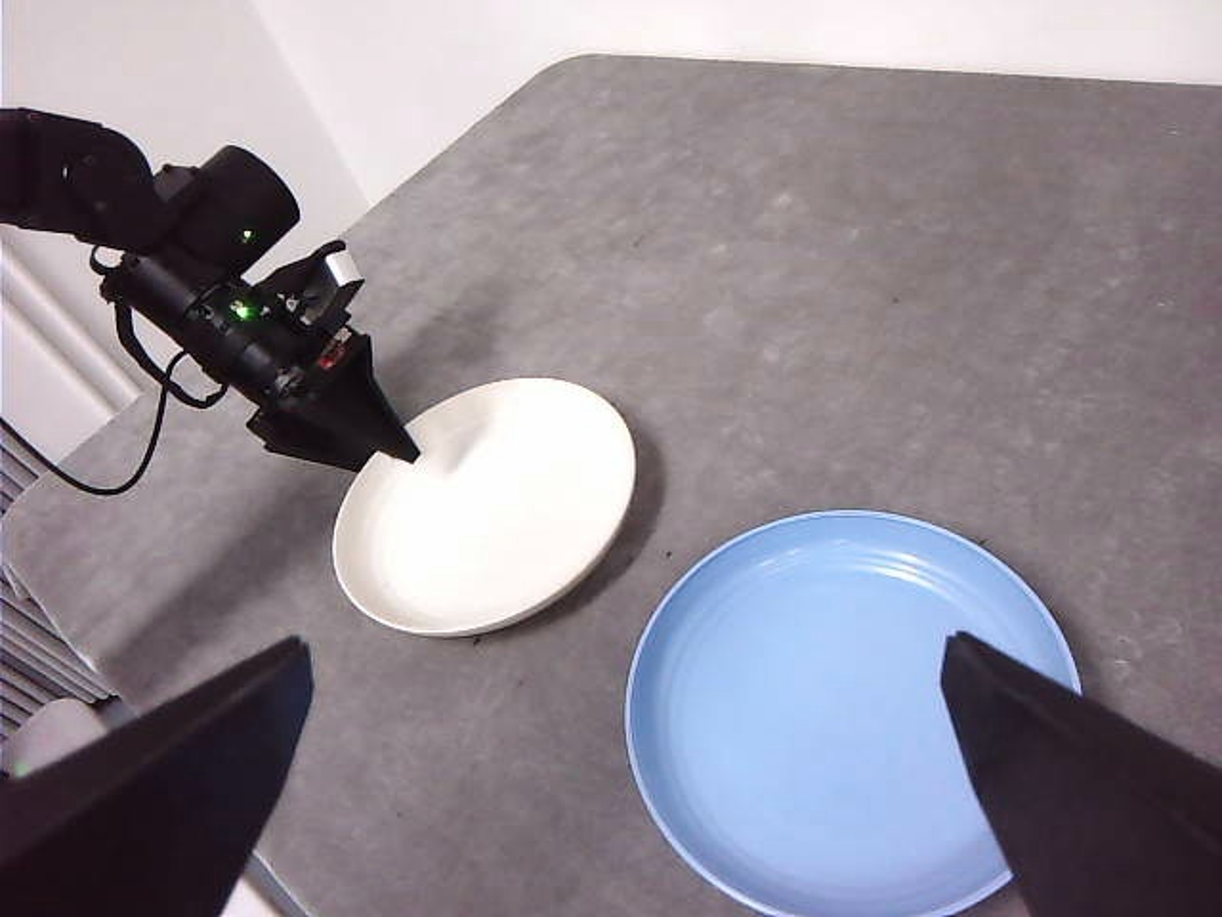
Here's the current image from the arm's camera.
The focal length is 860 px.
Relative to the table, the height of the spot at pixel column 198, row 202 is 21 centimeters.
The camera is 40 centimeters above the table.
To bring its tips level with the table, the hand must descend 29 centimeters.
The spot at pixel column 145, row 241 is 22 centimeters above the table.
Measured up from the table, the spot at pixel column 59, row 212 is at 25 centimeters.
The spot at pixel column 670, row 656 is 2 centimeters above the table.
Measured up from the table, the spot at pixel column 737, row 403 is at 0 centimeters.
